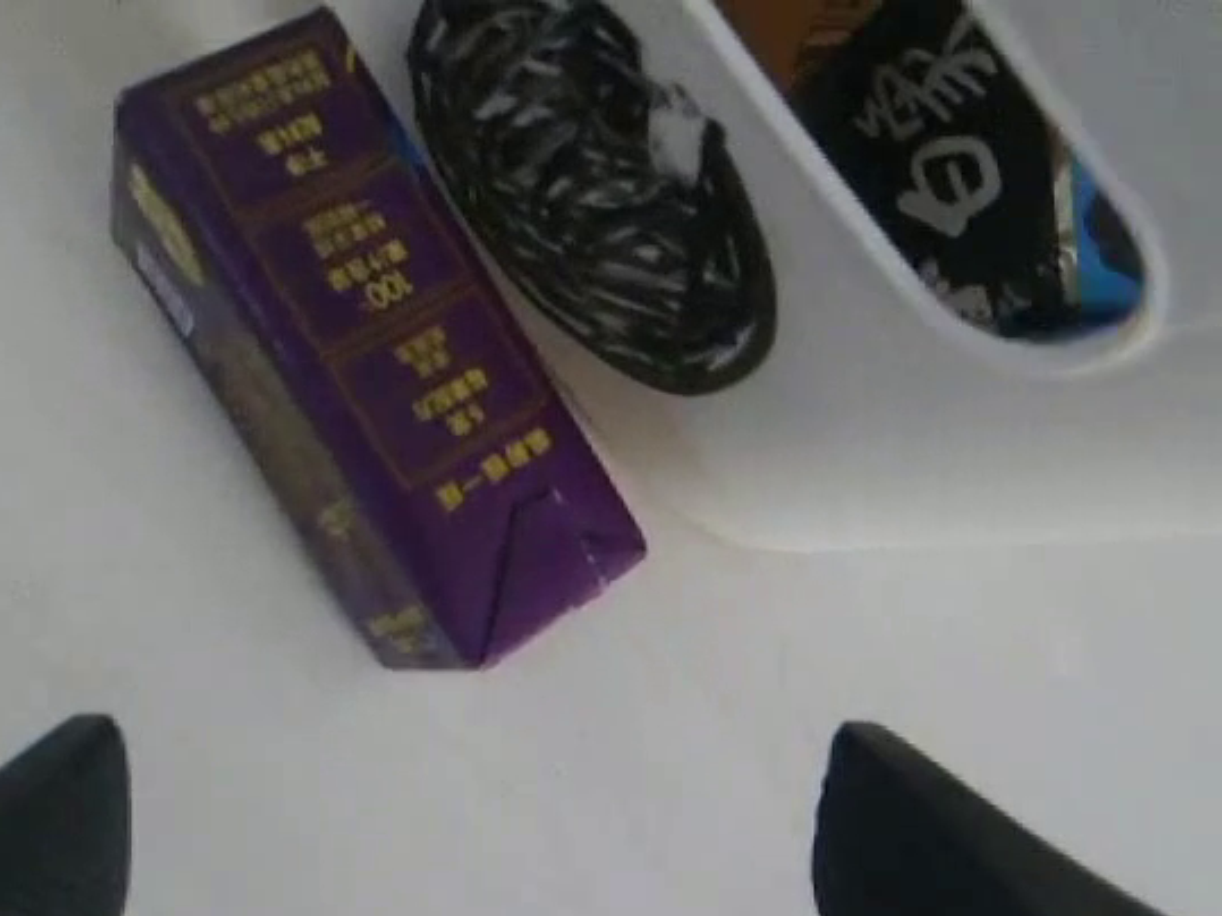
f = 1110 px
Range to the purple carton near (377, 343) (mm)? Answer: 149 millimeters
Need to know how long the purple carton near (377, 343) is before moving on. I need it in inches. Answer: 3.4 inches
